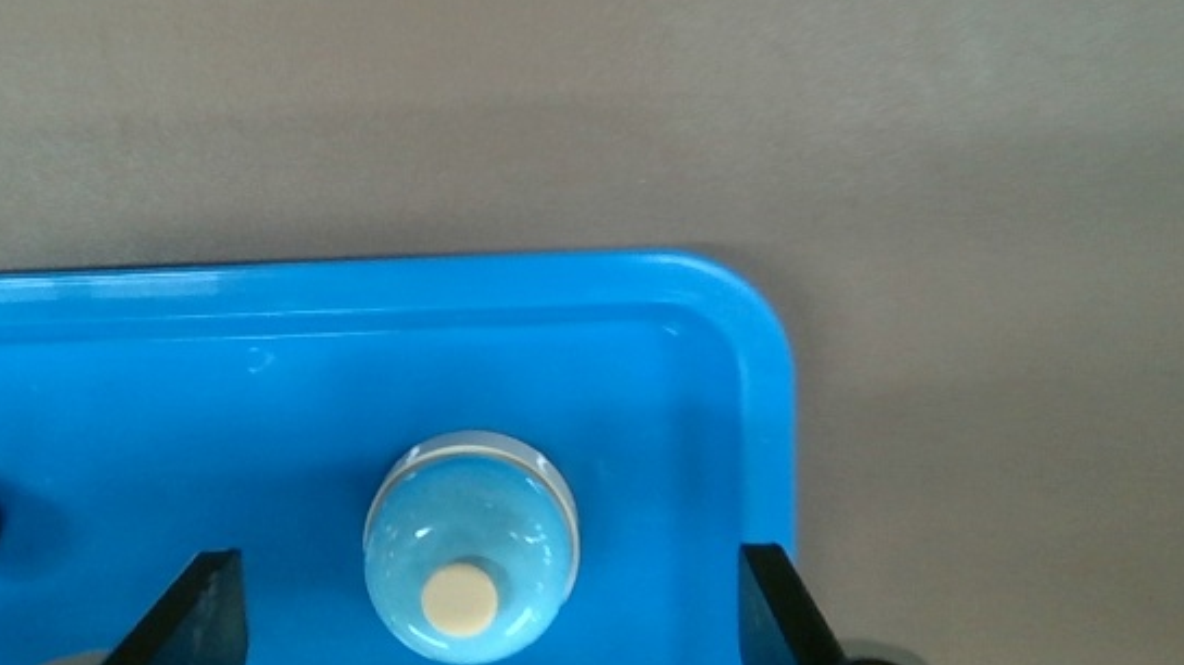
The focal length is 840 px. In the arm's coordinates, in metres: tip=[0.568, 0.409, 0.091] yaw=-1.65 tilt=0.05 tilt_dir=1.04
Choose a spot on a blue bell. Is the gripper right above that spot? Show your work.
Blue bell: pixel (468, 548)
Going straight down, the gripper lands at: (520, 423)
Error right in the picture ≈ -0.012 m
Error up in the picture ≈ -0.023 m
Picture right, in the arm's axes = (cos(yaw), sin(yaw)) = (cos(-1.65), sin(-1.65)) = (-0.079, -0.997)
Picture up, in the arm's axes = (-sin(yaw), cos(yaw)) = (0.997, -0.079)
Move = error right × picture right + error up × picture up = -0.012 × (-0.079, -0.997) + (-0.023) × (0.997, -0.079) = (-0.022, 0.014) m
Target = tip + move = (0.568, 0.409) + (-0.022, 0.014) = (0.546, 0.423) m
Length of the move = √((-0.022)² + 0.014²) = 0.026 m
Lined up (within 0.02 m)? 0.026 ≥ 0.02, so no
